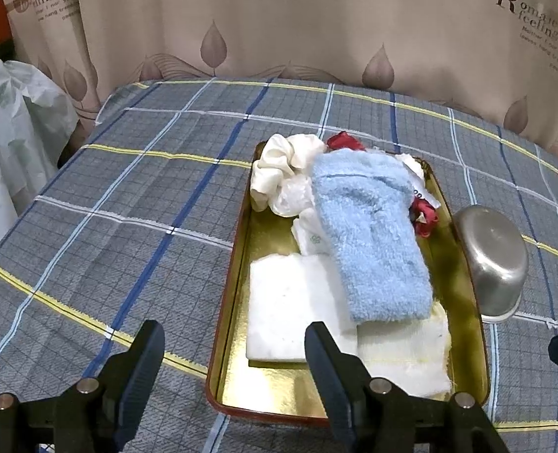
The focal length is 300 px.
Input: From the camera, how far is the point at [438, 79]?
Output: About 0.413 m
Input: From the camera, how far is the point at [357, 283]?
Output: About 0.161 m
Input: From the camera, how far is the point at [185, 270]?
Output: About 0.242 m
Input: From the camera, how far is the point at [45, 85]?
Output: About 0.542 m
Input: From the camera, how far is the point at [2, 174]?
Output: About 0.489 m
Input: From the camera, how far is the point at [368, 420]?
Output: About 0.067 m
Input: Depth estimate for the point at [470, 257], please.
Output: About 0.224 m
